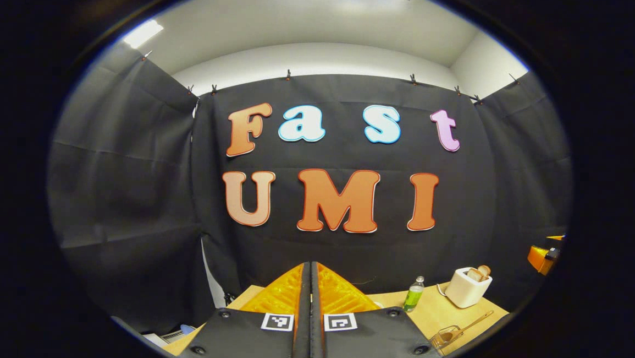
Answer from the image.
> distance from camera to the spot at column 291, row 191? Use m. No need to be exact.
Around 0.82 m.
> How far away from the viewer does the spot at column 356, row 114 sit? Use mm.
Around 795 mm.
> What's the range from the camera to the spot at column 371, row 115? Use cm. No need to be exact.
Around 78 cm.
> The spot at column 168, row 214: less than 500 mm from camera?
No.
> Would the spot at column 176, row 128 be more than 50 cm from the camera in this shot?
Yes.
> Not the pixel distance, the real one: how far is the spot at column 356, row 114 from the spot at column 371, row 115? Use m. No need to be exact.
Around 0.07 m.
